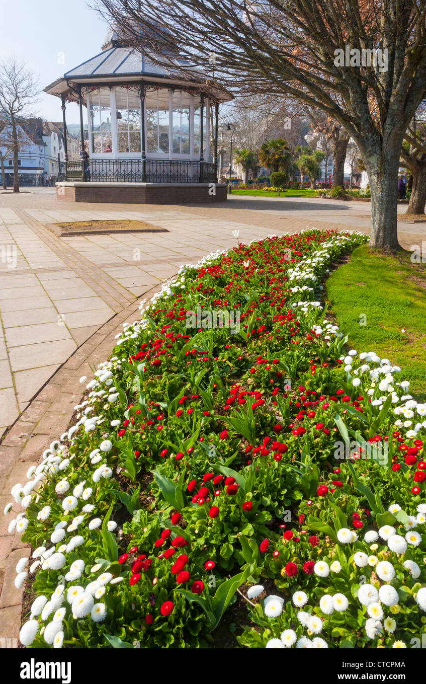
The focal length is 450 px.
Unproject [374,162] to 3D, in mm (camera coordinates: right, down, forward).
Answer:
(2638, -2917, 7271)

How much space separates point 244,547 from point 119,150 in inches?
957

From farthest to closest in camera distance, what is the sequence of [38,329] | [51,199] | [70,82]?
[51,199] → [70,82] → [38,329]

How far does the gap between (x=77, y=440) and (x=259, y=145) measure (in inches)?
2535

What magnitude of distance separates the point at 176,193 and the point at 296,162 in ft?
133

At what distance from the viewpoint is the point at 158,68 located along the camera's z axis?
71.7ft

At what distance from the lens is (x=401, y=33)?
638 cm

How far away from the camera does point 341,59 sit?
627 cm

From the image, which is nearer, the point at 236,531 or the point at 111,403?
the point at 236,531

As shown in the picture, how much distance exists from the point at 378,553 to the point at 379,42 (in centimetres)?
846

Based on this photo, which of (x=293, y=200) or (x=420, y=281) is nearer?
(x=420, y=281)

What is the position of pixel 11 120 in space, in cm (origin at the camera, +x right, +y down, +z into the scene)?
(-1710, -1881, 3785)

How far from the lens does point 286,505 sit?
228cm

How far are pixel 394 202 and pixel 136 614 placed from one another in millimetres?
7579

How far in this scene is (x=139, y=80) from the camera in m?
21.3

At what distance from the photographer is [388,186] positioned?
290 inches

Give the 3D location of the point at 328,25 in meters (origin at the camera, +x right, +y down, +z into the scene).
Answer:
(1.54, -4.20, 5.94)

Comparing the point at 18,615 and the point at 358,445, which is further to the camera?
the point at 358,445

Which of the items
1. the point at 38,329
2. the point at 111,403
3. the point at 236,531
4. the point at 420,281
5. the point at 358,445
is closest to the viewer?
the point at 236,531

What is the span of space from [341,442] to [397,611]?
116 cm

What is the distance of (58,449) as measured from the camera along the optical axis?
2835mm

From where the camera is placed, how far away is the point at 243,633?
1.67 metres

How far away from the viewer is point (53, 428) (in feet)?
10.8
